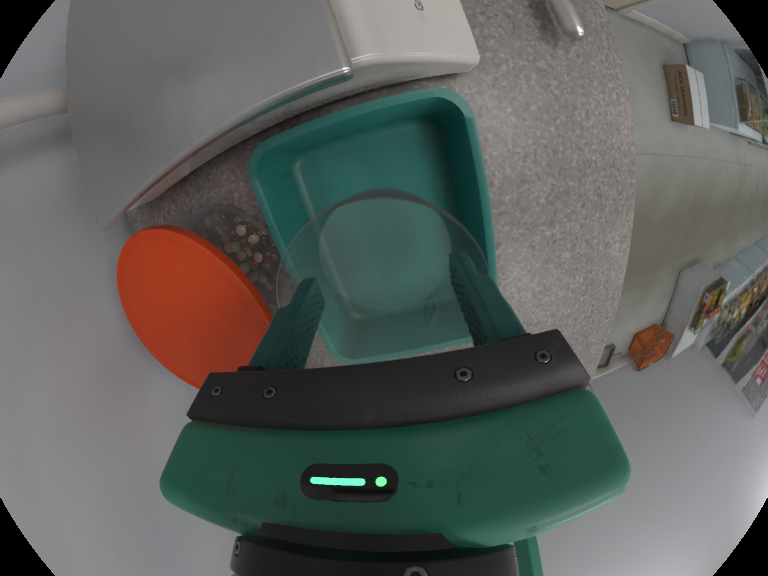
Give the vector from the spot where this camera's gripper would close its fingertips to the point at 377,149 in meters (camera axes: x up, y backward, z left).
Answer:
(0.108, -0.043, 0.005)

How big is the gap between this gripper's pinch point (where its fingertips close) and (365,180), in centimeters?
10.4

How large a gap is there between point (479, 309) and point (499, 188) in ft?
0.543

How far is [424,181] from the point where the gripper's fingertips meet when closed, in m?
0.108

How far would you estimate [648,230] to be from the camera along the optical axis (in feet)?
3.514

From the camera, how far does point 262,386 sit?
65 mm

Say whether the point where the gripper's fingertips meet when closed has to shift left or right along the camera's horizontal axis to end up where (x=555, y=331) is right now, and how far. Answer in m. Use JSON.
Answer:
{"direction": "right", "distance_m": 0.047}

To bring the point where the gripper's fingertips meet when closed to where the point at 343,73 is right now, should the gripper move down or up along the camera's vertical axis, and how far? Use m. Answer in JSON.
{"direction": "up", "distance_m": 0.090}

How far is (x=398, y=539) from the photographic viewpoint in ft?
0.087

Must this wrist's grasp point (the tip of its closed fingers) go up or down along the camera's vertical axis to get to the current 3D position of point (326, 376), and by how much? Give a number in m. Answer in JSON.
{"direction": "down", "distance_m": 0.028}

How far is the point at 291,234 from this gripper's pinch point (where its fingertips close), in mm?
92

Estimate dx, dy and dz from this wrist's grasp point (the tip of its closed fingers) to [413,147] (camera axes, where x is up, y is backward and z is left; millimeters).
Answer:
(110, -41, -24)

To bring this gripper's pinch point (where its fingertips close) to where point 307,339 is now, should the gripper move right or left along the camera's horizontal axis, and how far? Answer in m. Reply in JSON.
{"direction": "left", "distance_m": 0.038}

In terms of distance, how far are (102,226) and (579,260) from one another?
1.532 feet

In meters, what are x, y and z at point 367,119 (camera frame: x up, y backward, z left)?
(0.115, -0.154, 0.011)

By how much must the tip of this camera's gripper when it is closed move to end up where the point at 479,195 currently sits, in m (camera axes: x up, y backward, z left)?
(0.058, -0.012, -0.065)

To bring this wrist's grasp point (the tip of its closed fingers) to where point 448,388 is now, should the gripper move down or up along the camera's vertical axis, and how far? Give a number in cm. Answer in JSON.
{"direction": "down", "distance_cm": 2.7}

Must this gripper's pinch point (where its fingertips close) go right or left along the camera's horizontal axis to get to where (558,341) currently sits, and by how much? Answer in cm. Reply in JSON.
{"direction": "right", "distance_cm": 4.5}

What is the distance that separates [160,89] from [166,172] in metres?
0.053

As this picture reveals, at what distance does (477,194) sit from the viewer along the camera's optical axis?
16.7 cm
